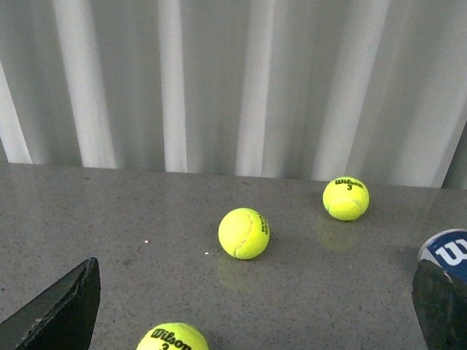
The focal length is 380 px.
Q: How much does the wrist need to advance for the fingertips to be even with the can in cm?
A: 25.3 cm
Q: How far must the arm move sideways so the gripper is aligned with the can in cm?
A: right by 25.4 cm
